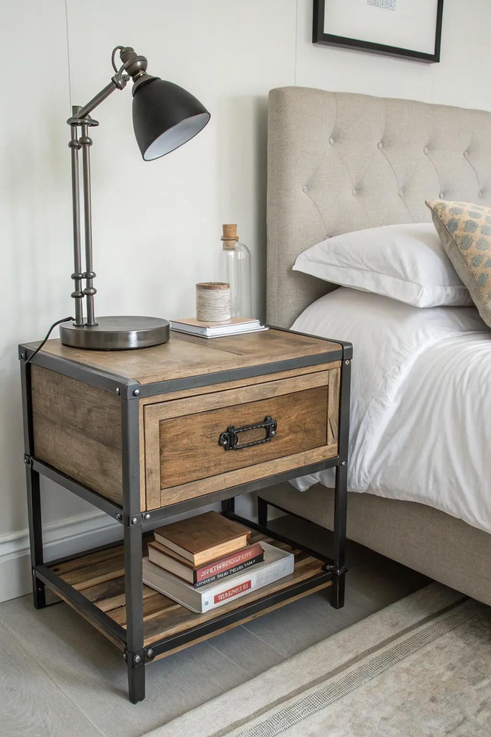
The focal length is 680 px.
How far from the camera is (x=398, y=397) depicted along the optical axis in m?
1.46

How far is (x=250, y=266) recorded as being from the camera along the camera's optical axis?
170 centimetres

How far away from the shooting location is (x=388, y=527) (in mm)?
1520

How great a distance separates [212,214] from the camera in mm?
1758

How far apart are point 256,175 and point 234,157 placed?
9 centimetres

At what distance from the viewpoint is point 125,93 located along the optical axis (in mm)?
1555

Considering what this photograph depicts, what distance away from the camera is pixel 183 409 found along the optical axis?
117 cm

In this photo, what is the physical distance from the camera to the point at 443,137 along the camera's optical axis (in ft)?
6.75

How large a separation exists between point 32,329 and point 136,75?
1.99ft

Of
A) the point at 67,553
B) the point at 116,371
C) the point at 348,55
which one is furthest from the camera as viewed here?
the point at 348,55

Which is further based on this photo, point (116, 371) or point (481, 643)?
point (481, 643)

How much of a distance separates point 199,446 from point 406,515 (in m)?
0.54

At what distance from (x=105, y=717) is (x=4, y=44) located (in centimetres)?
130

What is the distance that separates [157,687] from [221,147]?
125 cm

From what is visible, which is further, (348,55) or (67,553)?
(348,55)

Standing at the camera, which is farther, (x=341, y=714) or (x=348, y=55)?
(x=348, y=55)

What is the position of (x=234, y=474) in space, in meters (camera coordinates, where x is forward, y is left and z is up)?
(1.26, 0.02, -0.20)

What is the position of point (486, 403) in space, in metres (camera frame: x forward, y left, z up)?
(1.29, -0.46, -0.07)

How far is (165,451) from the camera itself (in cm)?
116

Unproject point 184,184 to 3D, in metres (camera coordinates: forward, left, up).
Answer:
(1.69, 0.15, 0.45)

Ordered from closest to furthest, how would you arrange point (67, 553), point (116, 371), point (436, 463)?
point (116, 371) → point (436, 463) → point (67, 553)

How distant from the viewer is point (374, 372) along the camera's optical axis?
149cm

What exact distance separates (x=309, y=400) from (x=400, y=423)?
0.70ft
